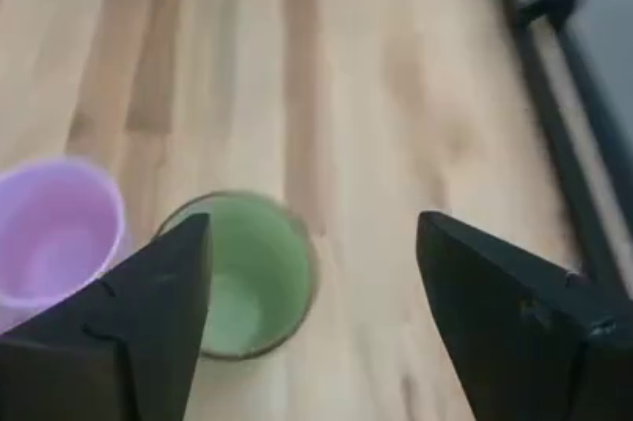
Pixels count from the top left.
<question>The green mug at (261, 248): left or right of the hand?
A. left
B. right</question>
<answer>A</answer>
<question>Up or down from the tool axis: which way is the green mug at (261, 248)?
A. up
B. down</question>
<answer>B</answer>
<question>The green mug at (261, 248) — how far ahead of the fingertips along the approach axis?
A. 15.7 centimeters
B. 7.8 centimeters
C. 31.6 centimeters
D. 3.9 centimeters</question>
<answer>A</answer>
